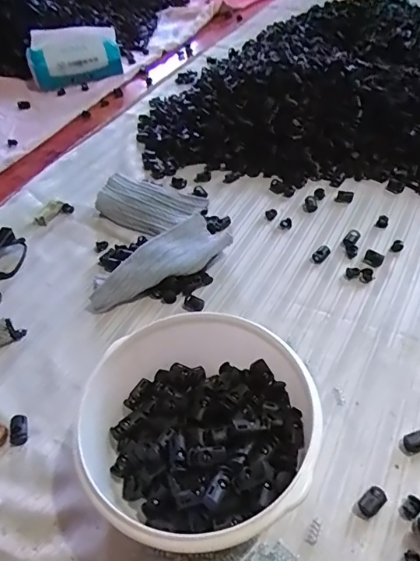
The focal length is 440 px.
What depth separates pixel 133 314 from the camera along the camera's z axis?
1.513 feet

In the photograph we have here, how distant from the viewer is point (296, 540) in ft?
0.996

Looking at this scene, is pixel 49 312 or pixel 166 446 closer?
pixel 166 446

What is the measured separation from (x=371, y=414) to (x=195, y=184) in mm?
371

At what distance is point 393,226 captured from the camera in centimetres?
51.1

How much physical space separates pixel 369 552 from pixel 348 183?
0.421m

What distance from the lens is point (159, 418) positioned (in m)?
0.346

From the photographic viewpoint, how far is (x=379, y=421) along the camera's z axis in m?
0.358

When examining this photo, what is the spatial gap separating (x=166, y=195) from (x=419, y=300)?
31.5 cm

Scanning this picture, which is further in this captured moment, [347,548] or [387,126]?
[387,126]

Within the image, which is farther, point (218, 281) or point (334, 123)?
point (334, 123)

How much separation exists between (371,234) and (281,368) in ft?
0.783

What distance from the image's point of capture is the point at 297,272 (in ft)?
1.564

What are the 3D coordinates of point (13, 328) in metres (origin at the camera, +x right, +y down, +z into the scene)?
(-0.202, 0.049, 0.455)

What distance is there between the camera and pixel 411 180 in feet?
1.827

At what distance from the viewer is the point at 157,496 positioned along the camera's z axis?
30.6 centimetres

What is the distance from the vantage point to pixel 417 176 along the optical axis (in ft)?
1.825

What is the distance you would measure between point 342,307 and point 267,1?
3.142 feet

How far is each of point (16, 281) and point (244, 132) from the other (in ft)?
1.172

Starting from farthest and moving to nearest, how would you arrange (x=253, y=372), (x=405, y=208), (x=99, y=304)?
1. (x=405, y=208)
2. (x=99, y=304)
3. (x=253, y=372)

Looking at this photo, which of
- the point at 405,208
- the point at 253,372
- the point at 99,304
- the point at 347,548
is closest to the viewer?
the point at 347,548

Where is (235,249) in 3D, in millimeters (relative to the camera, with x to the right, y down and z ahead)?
(29, -35, 503)

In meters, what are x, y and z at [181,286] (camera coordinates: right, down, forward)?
(-0.030, 0.006, 0.464)
